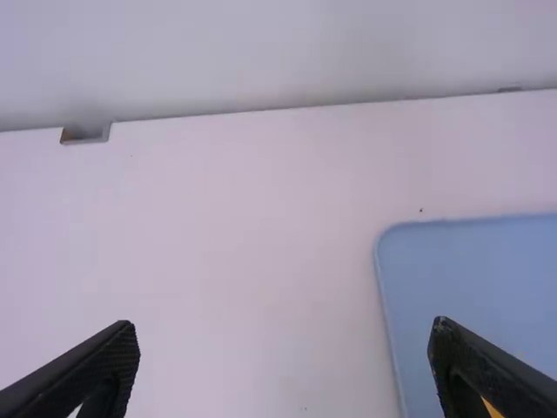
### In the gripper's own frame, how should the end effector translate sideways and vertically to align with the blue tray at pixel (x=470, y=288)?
18.9cm to the right; 14.3cm down

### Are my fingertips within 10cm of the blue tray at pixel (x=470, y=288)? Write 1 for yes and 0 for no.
0

